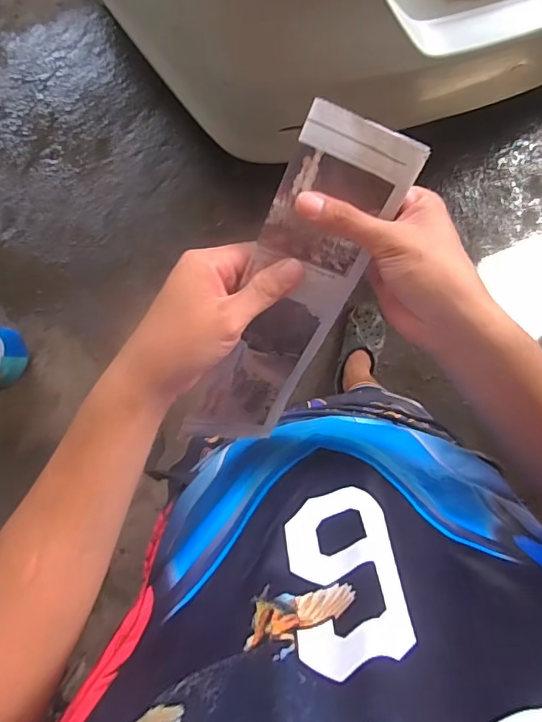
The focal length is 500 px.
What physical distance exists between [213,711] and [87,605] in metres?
0.152

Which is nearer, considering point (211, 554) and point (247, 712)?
point (247, 712)

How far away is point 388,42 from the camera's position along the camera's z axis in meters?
0.679

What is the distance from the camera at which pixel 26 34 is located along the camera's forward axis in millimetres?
1308

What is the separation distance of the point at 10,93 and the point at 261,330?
1.412m

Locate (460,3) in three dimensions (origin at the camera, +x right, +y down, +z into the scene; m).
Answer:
(0.305, -0.576, 0.700)

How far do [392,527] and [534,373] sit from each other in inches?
4.98

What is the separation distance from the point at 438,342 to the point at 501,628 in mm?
150

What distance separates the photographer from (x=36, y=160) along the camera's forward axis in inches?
51.79

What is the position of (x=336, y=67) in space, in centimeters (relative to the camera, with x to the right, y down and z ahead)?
(10.7, -48.1, 73.5)

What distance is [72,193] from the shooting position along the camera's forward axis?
132.3 centimetres

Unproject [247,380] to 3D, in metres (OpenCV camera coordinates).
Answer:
(-0.016, 0.010, 0.382)

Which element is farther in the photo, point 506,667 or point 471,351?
point 471,351

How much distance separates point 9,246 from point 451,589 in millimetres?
1365

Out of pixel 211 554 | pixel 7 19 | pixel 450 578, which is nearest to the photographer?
pixel 450 578

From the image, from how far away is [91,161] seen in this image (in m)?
1.327

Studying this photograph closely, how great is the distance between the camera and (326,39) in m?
0.696

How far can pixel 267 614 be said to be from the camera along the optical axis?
0.277 meters

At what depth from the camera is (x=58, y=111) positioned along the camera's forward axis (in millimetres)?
1329

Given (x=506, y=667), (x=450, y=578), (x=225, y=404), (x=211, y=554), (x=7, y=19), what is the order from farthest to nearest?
1. (x=7, y=19)
2. (x=225, y=404)
3. (x=211, y=554)
4. (x=450, y=578)
5. (x=506, y=667)

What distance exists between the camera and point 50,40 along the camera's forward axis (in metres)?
1.313

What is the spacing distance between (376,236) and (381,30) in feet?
1.880

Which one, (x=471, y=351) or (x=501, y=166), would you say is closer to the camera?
(x=471, y=351)
